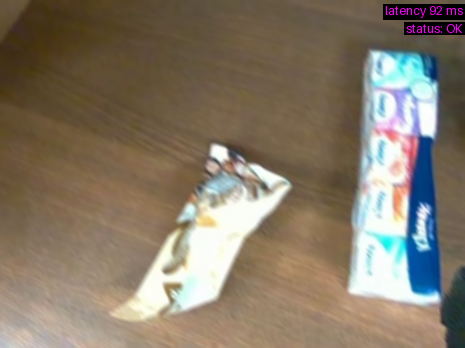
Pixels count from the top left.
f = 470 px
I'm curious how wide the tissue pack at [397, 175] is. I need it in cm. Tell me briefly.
The width across the tissue pack at [397, 175] works out to 7.0 centimeters.
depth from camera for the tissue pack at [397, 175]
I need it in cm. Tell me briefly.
The distance from the camera to the tissue pack at [397, 175] is 46.1 centimeters.
